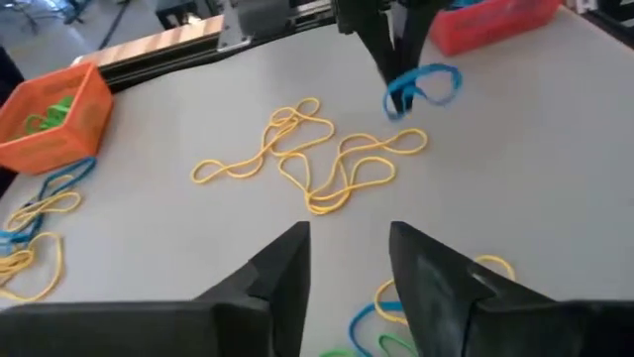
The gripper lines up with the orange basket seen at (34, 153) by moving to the left.
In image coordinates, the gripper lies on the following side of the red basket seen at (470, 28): left.
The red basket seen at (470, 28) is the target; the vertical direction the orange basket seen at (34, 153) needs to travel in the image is up.
